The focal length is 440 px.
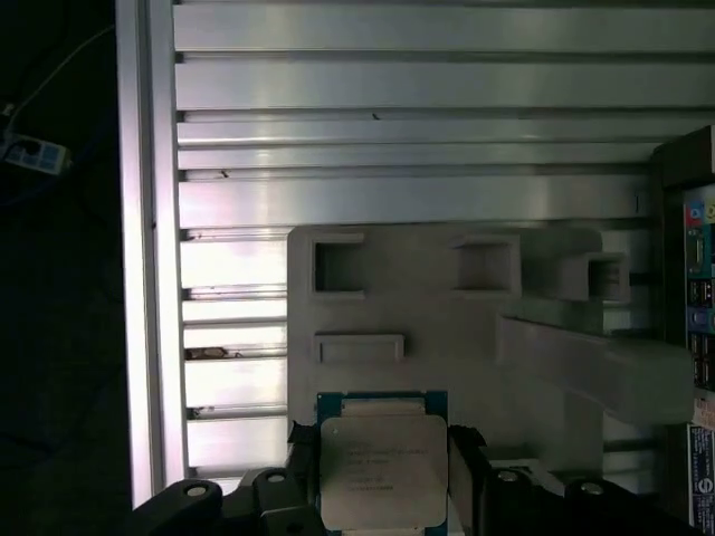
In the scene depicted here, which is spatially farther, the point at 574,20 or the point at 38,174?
the point at 38,174

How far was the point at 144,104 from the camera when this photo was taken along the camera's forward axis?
29.4 cm

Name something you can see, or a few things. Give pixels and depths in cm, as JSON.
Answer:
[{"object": "tray", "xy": [448, 335], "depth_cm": 29.9}, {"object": "cpu", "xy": [382, 469], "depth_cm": 14.7}]

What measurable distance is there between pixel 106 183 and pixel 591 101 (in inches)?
43.27

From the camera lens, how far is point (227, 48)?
296mm

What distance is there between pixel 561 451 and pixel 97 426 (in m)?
1.132

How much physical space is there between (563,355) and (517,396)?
3.82 inches

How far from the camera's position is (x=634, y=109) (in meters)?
0.315

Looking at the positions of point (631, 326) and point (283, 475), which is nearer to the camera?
point (283, 475)

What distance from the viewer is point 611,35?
0.313 metres

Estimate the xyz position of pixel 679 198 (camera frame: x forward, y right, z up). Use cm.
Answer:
(29.7, 22.0, 5.2)

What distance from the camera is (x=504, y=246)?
0.271 m

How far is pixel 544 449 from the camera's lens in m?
0.304

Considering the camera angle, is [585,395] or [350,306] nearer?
[585,395]

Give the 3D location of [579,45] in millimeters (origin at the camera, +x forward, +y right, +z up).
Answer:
(312, 159, 163)

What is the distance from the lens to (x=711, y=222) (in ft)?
0.909

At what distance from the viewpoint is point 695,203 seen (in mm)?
287

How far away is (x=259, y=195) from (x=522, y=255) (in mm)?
183
